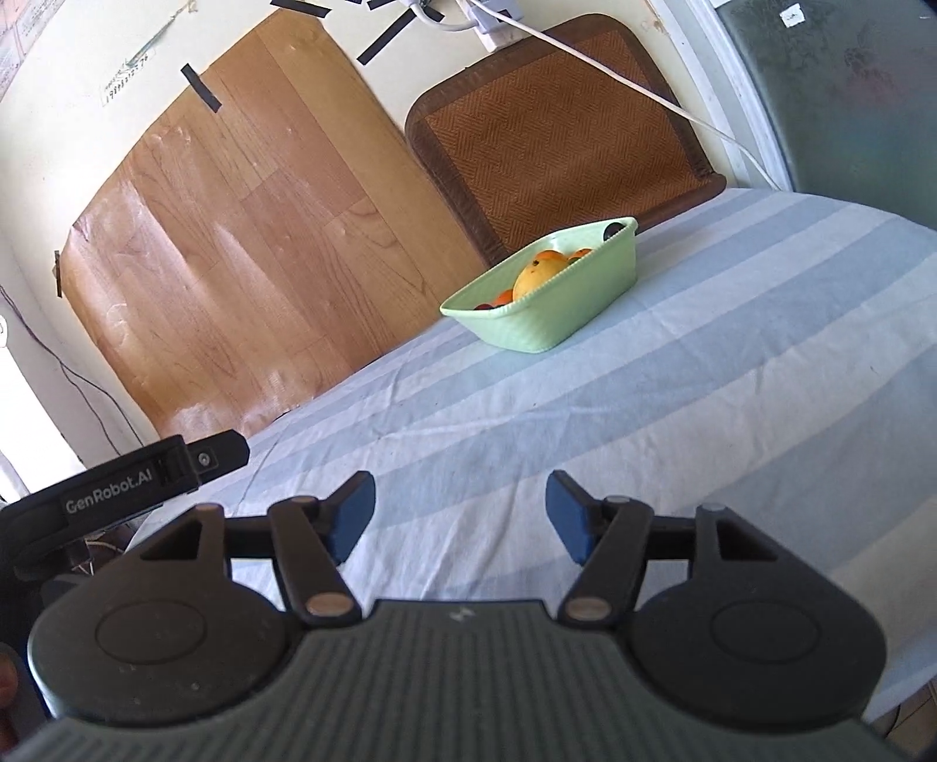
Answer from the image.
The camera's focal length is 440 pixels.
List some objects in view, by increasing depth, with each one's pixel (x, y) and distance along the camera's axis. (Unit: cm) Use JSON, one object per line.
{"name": "light green plastic basket", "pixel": [547, 316], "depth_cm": 33.6}
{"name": "yellow orange fruit", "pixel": [540, 270], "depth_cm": 35.1}
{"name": "brown woven chair", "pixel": [530, 141], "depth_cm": 53.9}

